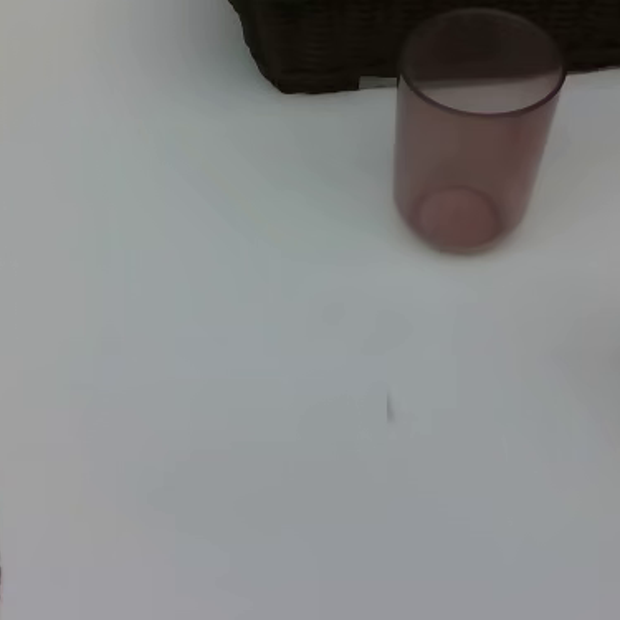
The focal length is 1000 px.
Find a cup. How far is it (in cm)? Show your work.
Pixel: (481, 73)
Opposite edges: (431, 243), (499, 10)
Size in pixels = sqrt((499 - 431)**2 + (243 - 10)**2) = 243 px
True size ~ 11.2 cm
Distance = focal length * true size / size in pixels = 1000 * 11.2 / 243 = 46.1 cm
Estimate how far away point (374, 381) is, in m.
0.44
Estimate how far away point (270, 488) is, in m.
0.41
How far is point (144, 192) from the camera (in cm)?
51.4
